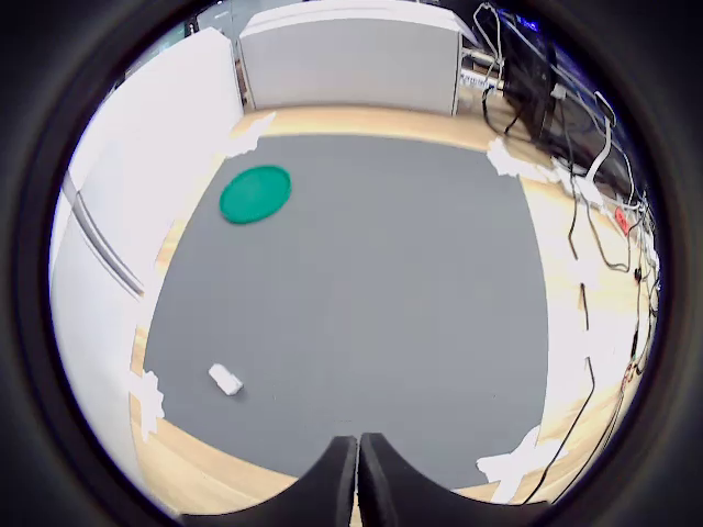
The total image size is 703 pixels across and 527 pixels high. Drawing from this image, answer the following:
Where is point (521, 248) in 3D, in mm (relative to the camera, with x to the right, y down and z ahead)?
(165, -23, 265)

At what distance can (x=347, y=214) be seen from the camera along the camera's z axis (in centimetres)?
29.5

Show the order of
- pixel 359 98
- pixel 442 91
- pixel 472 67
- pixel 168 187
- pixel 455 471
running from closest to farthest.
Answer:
pixel 455 471 < pixel 168 187 < pixel 442 91 < pixel 359 98 < pixel 472 67

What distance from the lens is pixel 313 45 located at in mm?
302

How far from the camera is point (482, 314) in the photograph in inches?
9.31

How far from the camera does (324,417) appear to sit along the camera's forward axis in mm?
206

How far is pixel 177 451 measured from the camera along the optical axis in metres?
0.18

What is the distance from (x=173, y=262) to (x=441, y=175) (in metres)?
0.31

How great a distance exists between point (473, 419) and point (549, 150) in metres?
0.40

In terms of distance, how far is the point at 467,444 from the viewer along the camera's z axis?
18.4 cm

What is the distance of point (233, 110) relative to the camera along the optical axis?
15.38 inches

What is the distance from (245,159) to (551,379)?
43.3cm

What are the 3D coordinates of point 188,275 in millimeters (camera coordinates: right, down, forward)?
(-171, 3, 275)

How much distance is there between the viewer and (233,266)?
0.903 ft

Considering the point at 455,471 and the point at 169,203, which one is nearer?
the point at 455,471

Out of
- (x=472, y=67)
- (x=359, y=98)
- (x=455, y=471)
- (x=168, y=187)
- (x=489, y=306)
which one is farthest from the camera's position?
(x=472, y=67)

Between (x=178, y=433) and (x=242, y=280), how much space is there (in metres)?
0.18

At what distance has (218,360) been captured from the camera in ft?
0.76

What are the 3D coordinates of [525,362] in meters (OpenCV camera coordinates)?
(0.145, 0.077, 0.211)

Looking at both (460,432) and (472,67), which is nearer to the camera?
(460,432)

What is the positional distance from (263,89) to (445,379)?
47.1 centimetres

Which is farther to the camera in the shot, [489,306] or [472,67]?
[472,67]

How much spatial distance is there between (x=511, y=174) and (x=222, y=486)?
18.66 inches
